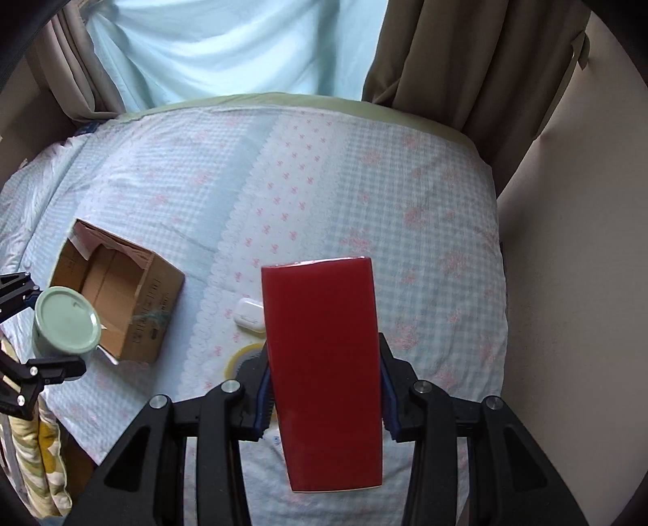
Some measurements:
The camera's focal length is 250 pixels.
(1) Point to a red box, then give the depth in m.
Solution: (x=324, y=372), 0.079 m
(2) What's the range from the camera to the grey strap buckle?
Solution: I can't spot any grey strap buckle.
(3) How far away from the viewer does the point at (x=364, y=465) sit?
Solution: 0.077 m from the camera.
